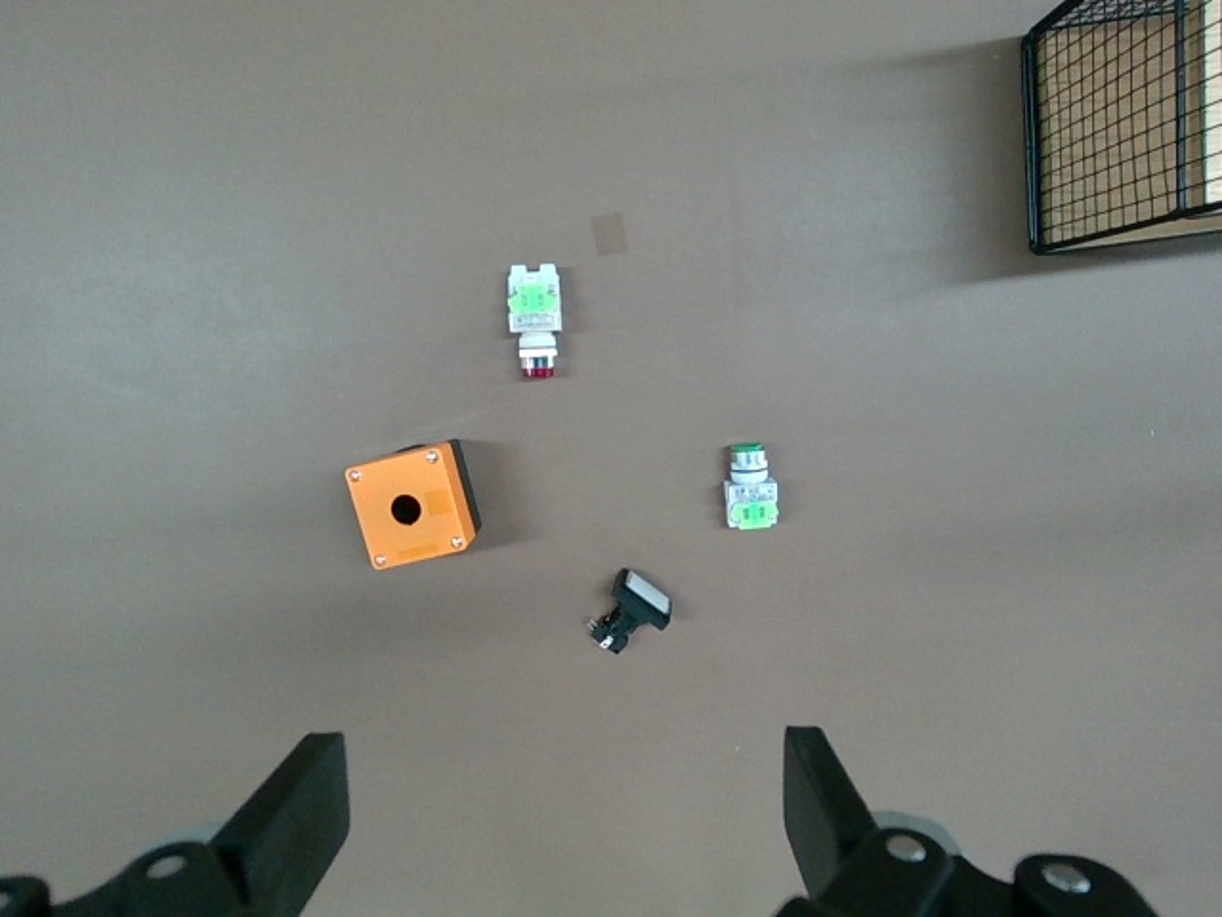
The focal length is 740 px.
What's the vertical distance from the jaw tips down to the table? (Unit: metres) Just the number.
0.424
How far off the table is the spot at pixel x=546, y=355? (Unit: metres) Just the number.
0.019
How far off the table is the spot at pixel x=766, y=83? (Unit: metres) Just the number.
0.000
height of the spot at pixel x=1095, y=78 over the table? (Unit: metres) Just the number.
0.057
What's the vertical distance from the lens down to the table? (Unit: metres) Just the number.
0.577
